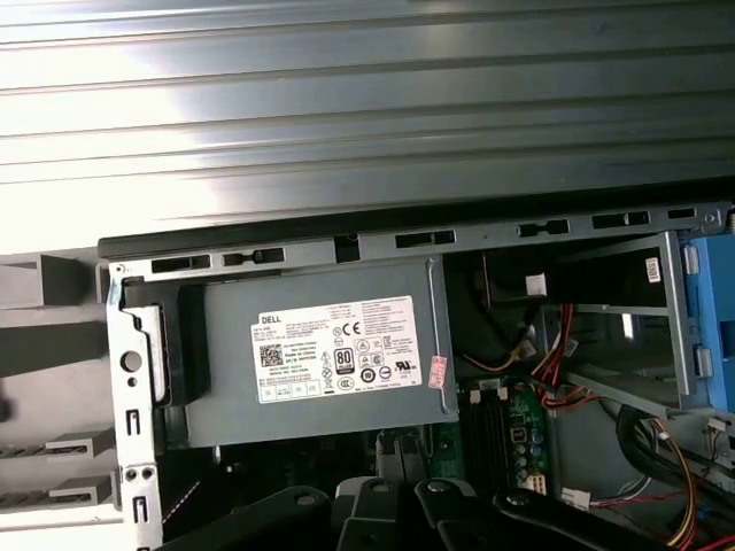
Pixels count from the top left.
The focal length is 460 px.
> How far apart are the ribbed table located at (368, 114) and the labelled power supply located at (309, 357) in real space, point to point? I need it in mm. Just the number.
241
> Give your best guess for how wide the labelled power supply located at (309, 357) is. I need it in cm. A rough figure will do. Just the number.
8
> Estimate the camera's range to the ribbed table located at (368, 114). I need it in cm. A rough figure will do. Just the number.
38
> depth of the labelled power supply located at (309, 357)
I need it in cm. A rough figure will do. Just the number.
21
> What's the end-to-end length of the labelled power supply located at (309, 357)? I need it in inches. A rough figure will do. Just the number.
4
